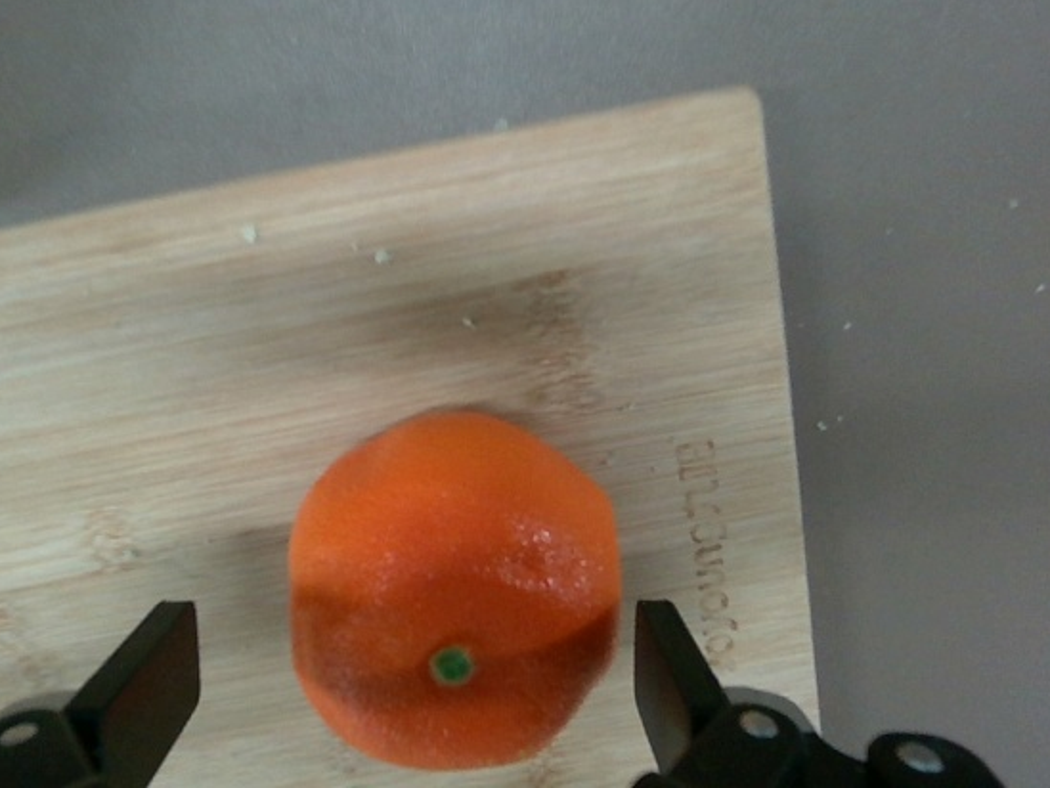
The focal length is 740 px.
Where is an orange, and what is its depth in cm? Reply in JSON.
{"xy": [456, 557], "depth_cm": 13.7}
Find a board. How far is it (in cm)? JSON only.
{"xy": [100, 400], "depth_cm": 18.2}
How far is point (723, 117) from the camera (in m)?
0.172
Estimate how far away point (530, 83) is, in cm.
18.3
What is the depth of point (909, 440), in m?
0.206
